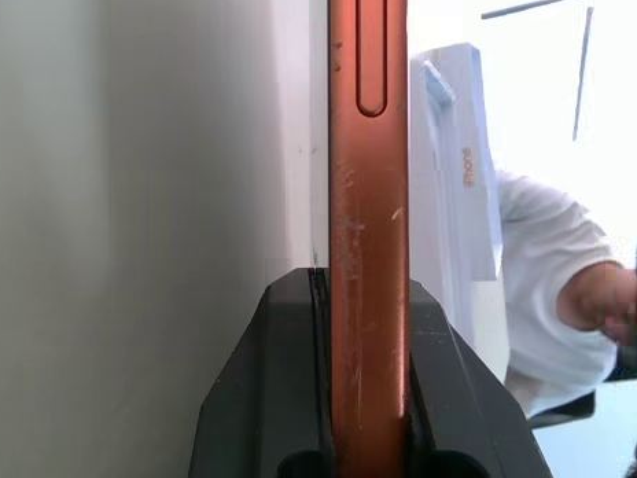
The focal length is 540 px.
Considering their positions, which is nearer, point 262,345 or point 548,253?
point 262,345

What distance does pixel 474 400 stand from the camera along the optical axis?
64 millimetres

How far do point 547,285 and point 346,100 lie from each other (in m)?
1.11

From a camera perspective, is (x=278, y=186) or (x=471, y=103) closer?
(x=278, y=186)

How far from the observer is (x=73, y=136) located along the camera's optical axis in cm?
8.3

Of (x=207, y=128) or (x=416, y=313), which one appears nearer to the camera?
(x=416, y=313)

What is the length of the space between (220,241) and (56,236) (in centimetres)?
4.2

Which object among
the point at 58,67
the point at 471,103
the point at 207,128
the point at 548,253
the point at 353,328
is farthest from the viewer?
the point at 548,253

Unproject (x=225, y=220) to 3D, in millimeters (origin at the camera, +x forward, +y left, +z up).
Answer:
(119, 20, 4)

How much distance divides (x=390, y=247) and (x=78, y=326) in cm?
4.8

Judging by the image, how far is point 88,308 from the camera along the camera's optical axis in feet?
0.27

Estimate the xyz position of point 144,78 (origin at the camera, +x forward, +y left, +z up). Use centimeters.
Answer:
(10.0, 3.2, 3.0)

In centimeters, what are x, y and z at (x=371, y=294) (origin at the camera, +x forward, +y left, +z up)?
(6.1, -0.6, -0.6)

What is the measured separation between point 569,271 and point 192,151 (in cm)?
107.4

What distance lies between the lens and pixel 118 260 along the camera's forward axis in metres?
0.09

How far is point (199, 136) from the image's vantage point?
0.373 feet

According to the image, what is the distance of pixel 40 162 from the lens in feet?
0.25

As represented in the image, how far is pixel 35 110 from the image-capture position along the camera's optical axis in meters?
0.08

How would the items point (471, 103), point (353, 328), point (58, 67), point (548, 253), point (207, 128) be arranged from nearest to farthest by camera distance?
1. point (353, 328)
2. point (58, 67)
3. point (207, 128)
4. point (471, 103)
5. point (548, 253)

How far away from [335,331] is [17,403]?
4.4 centimetres

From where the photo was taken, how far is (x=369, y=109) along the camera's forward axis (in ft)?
0.21

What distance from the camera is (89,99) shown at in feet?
0.28

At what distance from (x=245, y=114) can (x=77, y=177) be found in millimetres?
60
